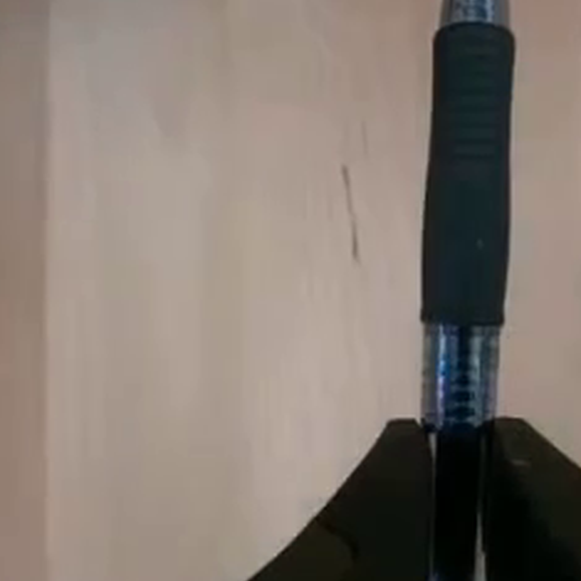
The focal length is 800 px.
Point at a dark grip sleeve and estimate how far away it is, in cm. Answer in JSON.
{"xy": [470, 50], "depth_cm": 9.6}
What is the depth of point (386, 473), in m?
0.085
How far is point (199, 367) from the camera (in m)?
0.181
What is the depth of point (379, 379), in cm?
17.7
